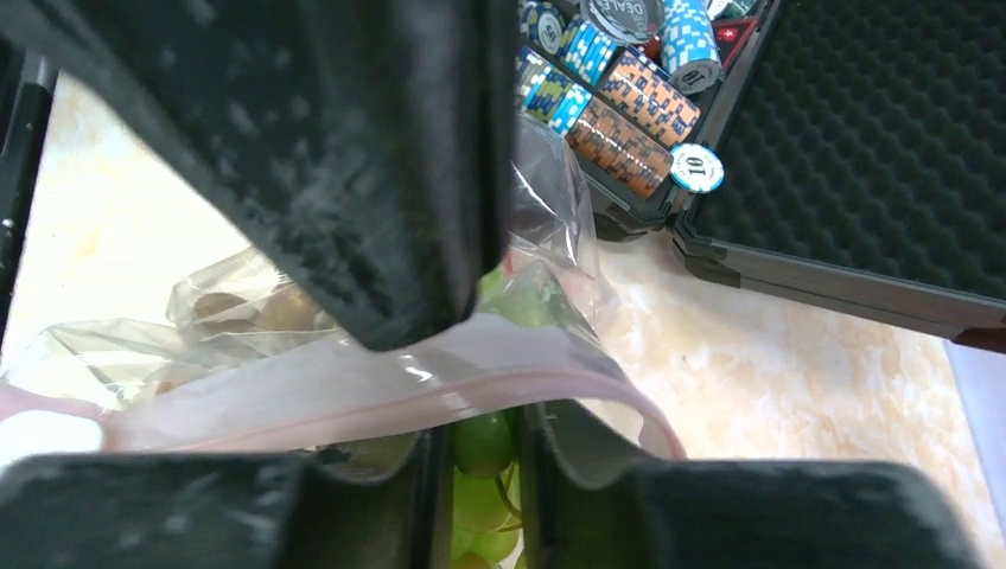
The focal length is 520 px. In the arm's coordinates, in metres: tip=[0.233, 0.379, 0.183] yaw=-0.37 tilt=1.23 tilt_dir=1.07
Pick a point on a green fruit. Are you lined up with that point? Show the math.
Green fruit: at (483, 451)
Going straight down, the gripper lands at: (393, 413)
Error right in the image ≈ -0.010 m (as if seen from straight overhead; perspective puts the point's pixel right of the landing spot)
Error up in the image ≈ -0.026 m
Image right, in the arm's axes = (cos(yaw), sin(yaw)) = (cos(-0.37), sin(-0.37)) = (0.932, -0.362)
Image up, in the arm's axes = (-sin(yaw), cos(yaw)) = (0.362, 0.932)
Move = error right × image right + error up × image up = -0.010 × (0.932, -0.362) + (-0.026) × (0.362, 0.932) = (-0.019, -0.021) m
Target = tip + move = (0.233, 0.379) + (-0.019, -0.021) = (0.214, 0.358) m
Distance to move = √((-0.019)² + (-0.021)²) = 0.028 m
Lined up (within 0.02 m)? 0.028 ≥ 0.02, so no
